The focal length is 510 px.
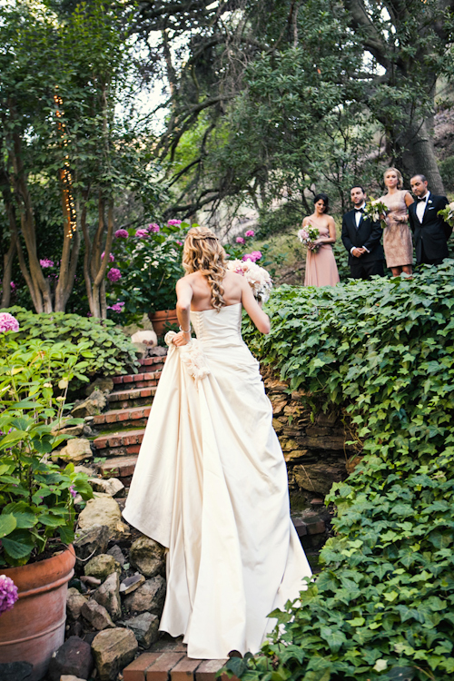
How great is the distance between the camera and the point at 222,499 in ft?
9.70

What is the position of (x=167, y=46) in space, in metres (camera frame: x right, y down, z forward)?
(-1.20, -5.91, 10.21)

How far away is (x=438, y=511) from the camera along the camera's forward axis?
243 cm

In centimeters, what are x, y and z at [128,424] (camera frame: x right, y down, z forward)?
(-100, 85, 513)

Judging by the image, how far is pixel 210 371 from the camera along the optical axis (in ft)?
10.9

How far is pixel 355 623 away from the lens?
2014 millimetres

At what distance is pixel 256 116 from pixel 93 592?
7.56 metres

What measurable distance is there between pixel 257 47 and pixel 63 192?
5200 millimetres

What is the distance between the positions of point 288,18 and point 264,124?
201cm

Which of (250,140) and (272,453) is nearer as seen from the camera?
(272,453)

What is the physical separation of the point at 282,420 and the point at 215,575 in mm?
2051

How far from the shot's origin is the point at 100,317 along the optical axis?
6.96 meters

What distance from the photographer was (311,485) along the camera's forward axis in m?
4.31

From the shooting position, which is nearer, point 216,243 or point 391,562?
point 391,562

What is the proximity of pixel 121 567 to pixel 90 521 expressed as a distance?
0.39 metres

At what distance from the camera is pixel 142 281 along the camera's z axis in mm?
7664

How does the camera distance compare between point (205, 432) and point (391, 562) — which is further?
point (205, 432)

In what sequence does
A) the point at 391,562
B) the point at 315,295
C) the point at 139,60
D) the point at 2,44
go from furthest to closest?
the point at 139,60 > the point at 2,44 > the point at 315,295 > the point at 391,562

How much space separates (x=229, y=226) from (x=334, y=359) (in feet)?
23.8

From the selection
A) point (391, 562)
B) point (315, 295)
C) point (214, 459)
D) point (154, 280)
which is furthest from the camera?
point (154, 280)

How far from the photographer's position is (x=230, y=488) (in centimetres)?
307

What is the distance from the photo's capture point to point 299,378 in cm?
381

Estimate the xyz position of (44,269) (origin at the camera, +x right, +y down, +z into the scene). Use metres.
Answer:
(-2.70, -1.06, 7.54)
